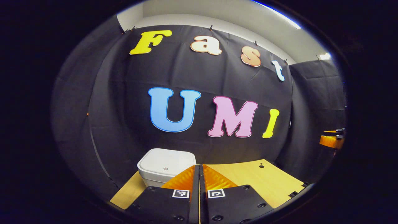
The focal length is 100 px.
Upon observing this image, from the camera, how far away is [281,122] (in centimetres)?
73.3

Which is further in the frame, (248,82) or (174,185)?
(248,82)

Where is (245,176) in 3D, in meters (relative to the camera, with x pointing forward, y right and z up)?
(0.574, 0.366, -0.545)

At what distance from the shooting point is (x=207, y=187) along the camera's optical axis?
0.069m

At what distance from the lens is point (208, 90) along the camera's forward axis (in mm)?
638

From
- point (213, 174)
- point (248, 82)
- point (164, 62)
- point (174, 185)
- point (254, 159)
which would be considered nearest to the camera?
point (174, 185)

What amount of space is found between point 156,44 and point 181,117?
68.2cm

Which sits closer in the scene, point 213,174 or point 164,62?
point 213,174

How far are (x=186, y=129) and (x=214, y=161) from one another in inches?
16.01

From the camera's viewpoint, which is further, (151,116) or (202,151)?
(202,151)

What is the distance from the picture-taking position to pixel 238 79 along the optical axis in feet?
2.103

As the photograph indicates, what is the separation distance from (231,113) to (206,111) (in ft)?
0.584

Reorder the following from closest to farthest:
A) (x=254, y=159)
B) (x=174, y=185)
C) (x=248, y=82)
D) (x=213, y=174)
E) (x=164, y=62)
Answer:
(x=174, y=185) → (x=213, y=174) → (x=164, y=62) → (x=248, y=82) → (x=254, y=159)

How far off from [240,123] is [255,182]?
54.4 centimetres

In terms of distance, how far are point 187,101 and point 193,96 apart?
4.8 cm

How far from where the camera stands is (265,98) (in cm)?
67.7

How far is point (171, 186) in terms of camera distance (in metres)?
0.070

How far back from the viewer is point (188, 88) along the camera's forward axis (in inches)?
24.63

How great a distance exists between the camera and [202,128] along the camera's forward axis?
2.236 feet

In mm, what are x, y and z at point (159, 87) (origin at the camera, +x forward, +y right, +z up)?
(597, -263, 206)

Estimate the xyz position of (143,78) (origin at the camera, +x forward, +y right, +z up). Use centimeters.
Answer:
(56.9, -38.2, 27.8)

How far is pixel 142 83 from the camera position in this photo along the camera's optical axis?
574 mm

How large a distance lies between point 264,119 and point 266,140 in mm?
261
